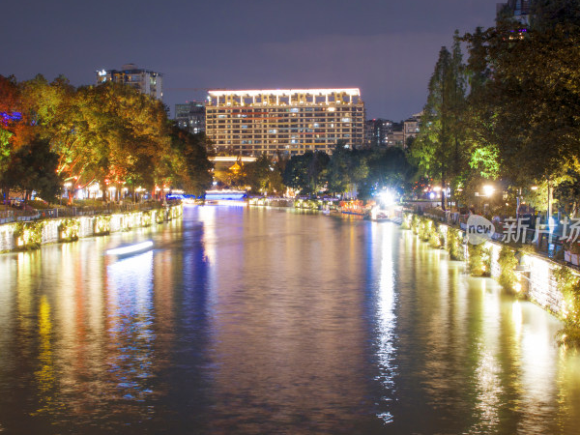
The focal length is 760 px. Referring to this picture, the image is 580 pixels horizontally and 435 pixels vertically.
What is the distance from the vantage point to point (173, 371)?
15051 millimetres

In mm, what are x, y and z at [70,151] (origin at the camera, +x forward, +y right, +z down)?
(62028, -17826, -5363)

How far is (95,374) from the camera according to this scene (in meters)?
14.7

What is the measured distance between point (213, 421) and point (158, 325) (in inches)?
355

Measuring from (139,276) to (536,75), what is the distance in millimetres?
17977

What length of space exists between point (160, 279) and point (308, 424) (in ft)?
66.3

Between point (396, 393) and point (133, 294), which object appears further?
point (133, 294)

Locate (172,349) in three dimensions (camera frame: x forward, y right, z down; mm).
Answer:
(17203, -2653, 2981)

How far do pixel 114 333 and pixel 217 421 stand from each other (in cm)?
801

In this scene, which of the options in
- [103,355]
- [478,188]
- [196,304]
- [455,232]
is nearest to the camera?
[103,355]

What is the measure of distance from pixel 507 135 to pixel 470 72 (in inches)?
1249

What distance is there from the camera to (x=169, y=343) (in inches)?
704

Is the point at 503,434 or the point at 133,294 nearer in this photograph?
the point at 503,434

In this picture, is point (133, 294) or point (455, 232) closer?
point (133, 294)

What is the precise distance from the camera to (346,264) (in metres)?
36.8

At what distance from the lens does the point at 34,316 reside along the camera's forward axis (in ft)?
71.0

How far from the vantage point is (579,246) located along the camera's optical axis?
1939 cm

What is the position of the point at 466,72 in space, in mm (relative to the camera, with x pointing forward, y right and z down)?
(53669, 12385, -10210)

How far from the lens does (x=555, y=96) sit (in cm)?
2099

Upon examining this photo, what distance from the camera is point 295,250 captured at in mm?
44755

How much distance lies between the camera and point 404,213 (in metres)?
74.6

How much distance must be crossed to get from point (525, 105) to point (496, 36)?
2473mm

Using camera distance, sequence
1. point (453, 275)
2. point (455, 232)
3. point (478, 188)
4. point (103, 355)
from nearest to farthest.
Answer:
point (103, 355) < point (453, 275) < point (455, 232) < point (478, 188)
